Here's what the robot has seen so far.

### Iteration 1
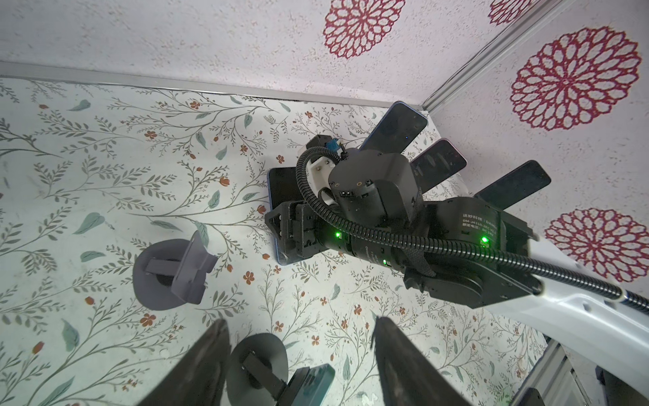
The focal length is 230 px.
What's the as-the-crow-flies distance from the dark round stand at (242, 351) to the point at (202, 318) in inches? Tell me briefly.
It comes to 2.6 in.


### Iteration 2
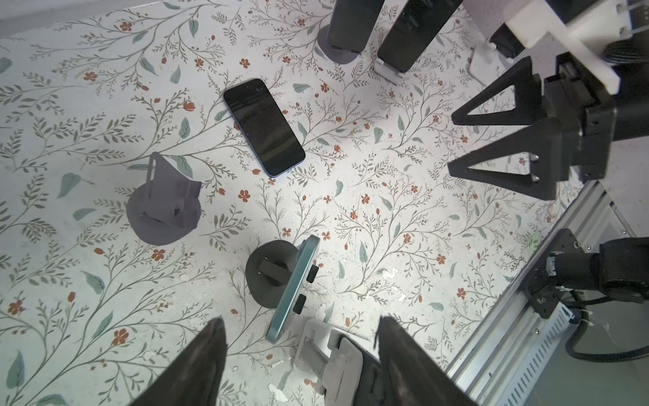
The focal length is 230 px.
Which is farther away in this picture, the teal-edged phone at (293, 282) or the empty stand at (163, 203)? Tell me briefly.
The empty stand, by depth.

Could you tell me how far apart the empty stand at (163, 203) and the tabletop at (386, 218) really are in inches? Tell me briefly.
Approximately 12.7 in.

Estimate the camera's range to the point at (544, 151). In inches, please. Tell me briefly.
It's about 6.8 in away.


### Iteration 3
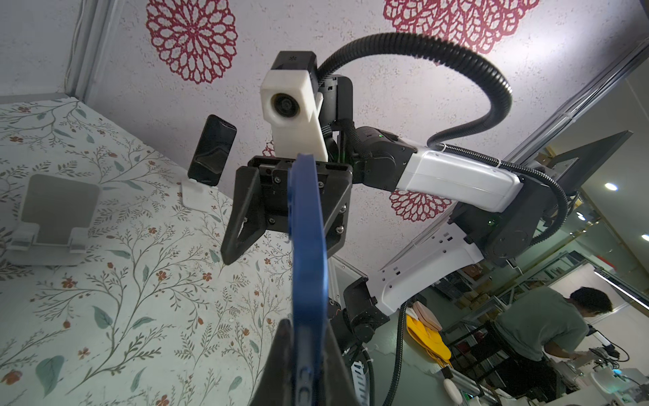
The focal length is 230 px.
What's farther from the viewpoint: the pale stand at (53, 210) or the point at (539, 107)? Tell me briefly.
The point at (539, 107), it's more distant.


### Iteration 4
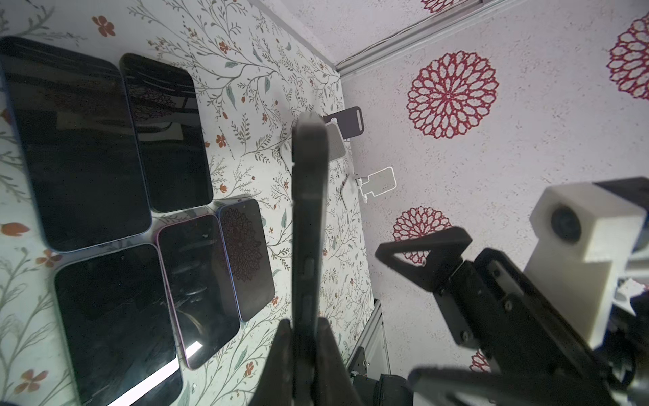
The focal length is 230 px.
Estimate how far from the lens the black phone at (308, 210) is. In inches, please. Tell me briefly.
It's about 2.2 in away.

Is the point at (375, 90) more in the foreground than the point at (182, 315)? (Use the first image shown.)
nope


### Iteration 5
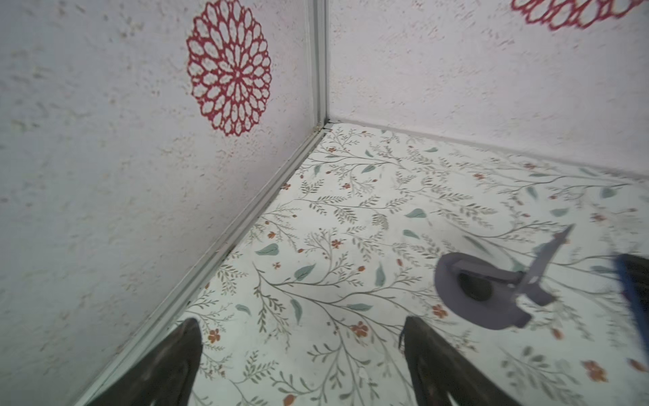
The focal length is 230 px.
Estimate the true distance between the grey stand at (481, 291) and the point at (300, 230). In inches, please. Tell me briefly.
About 9.1 in.

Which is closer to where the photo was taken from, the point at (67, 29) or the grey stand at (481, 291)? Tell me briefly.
Pretty sure it's the point at (67, 29).

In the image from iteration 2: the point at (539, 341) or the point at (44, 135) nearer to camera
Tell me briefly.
Looks like the point at (44, 135).

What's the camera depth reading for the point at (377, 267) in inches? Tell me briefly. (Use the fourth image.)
Estimated at 30.6 in.

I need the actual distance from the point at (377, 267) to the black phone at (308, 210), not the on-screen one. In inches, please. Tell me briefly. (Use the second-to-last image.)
Roughly 31.1 in.

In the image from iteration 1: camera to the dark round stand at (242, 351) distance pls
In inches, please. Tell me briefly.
It's about 11.9 in away.

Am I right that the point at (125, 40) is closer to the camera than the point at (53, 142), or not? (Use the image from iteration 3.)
nope

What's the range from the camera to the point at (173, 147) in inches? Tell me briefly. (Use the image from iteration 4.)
9.6 in.

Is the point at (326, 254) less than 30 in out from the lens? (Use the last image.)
yep

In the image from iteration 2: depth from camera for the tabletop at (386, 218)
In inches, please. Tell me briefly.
I'd estimate 15.2 in.

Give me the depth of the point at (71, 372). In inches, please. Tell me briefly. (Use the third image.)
Roughly 9.4 in.

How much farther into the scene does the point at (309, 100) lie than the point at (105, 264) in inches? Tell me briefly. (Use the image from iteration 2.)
My estimate is 4.9 in.

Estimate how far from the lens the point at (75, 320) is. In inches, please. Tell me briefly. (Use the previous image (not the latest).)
I'd say 6.6 in.

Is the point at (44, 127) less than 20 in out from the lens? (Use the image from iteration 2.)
yep

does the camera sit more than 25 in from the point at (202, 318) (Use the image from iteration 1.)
nope

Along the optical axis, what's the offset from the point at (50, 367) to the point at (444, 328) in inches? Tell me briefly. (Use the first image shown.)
9.3 in farther.

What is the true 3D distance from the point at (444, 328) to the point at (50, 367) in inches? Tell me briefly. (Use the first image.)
Straight line: 23.6 in.

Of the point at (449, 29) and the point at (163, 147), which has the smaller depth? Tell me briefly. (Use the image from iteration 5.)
The point at (163, 147) is closer.

